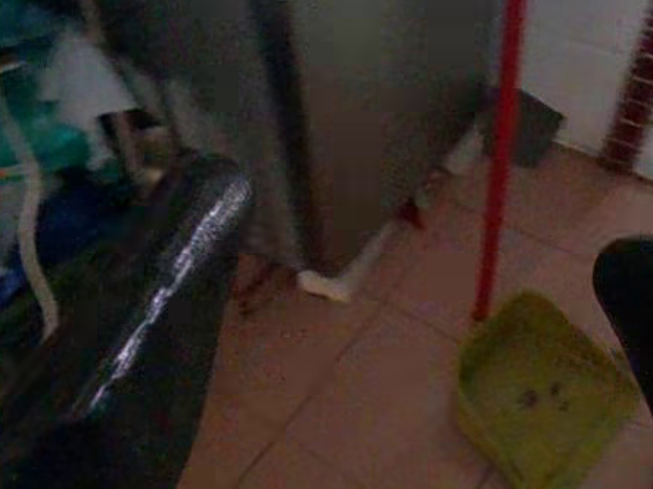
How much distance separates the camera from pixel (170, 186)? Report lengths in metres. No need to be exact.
Roughly 0.09 metres.
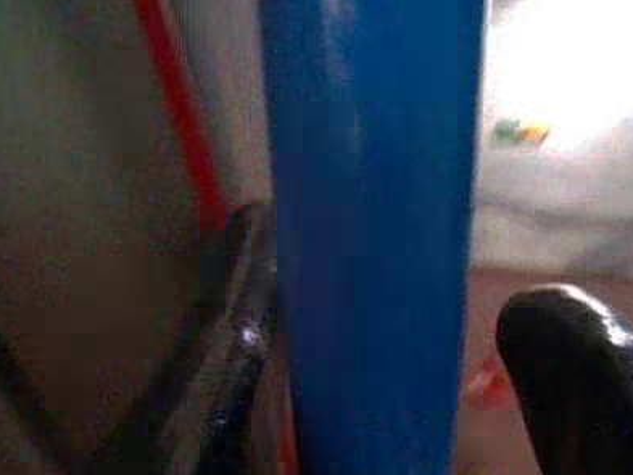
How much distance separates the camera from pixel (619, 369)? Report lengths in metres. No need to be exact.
Roughly 0.07 metres.
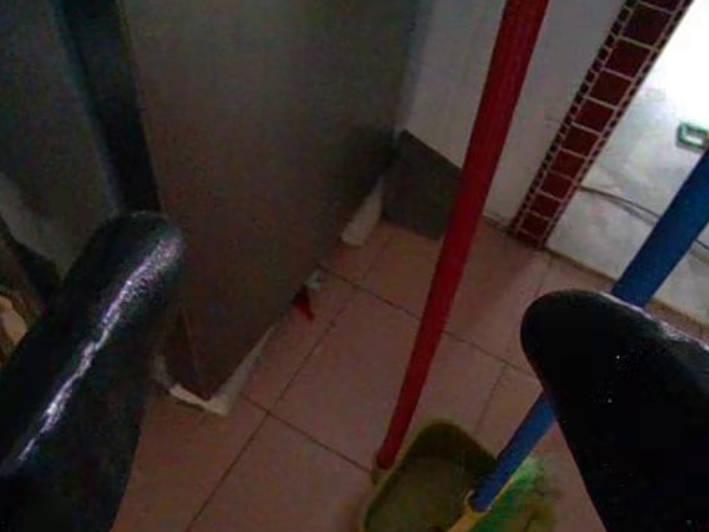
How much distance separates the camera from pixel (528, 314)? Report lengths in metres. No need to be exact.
Roughly 0.11 metres.
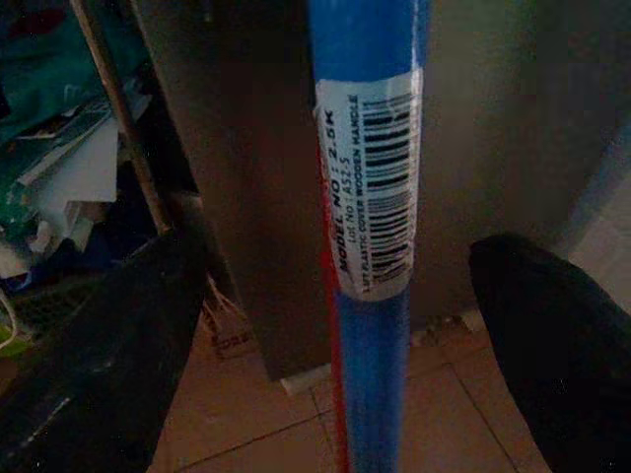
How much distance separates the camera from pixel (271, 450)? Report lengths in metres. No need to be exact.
Roughly 0.73 metres.
